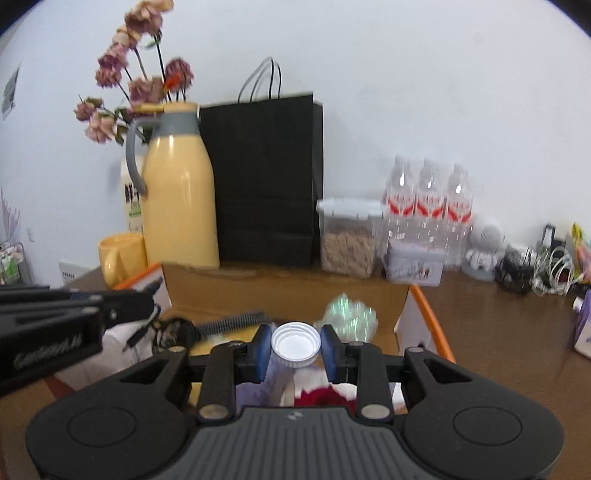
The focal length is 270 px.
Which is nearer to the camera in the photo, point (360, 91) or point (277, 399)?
point (277, 399)

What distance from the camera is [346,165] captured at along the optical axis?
0.550 metres

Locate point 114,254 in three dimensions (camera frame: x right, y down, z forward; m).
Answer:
(-0.304, -0.020, 0.386)

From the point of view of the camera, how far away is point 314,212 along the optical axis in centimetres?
50.3

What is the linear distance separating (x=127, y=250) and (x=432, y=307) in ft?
1.686

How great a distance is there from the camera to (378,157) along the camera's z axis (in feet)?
1.728

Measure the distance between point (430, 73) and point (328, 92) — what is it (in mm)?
230

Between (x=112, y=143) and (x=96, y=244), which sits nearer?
(x=112, y=143)

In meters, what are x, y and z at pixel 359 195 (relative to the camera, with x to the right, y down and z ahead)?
(0.135, -0.153, 0.566)

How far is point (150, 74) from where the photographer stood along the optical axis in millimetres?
558

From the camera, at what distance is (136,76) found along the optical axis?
1.846ft

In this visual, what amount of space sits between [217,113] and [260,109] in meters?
0.099

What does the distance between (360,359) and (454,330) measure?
31.2 centimetres

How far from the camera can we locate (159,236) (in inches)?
16.52

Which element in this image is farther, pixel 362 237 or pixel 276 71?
pixel 276 71

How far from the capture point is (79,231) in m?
0.841

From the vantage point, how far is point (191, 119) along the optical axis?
39.7 centimetres

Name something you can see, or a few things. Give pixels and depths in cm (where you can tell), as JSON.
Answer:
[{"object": "shiny crumpled wrapper", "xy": [349, 314], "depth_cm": 26.9}, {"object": "coiled spring-like cord", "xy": [231, 321]}, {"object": "white screw cap", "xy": [296, 344], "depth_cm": 13.4}]
